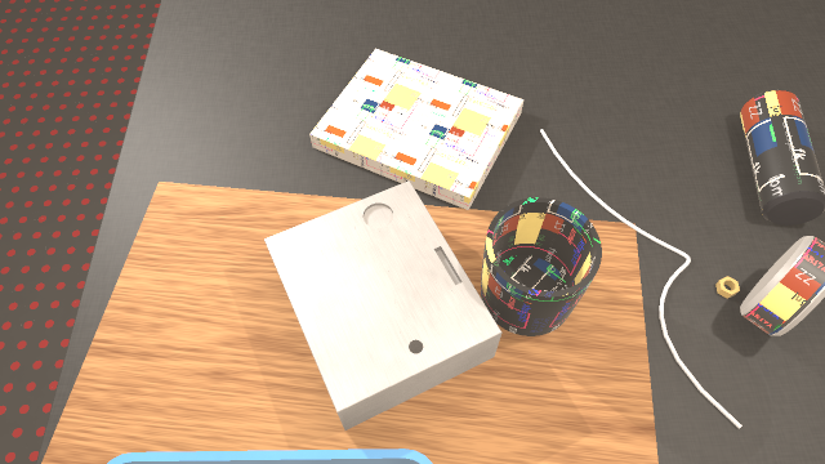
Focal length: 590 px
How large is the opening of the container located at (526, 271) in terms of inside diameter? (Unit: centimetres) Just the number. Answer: 8.1
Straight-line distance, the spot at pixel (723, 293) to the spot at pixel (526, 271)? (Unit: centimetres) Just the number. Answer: 17.5
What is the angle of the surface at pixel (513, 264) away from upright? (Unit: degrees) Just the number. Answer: 89
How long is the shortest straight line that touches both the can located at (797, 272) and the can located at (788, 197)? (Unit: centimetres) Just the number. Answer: 4.6
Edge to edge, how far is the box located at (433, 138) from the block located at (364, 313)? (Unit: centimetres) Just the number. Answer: 2.9
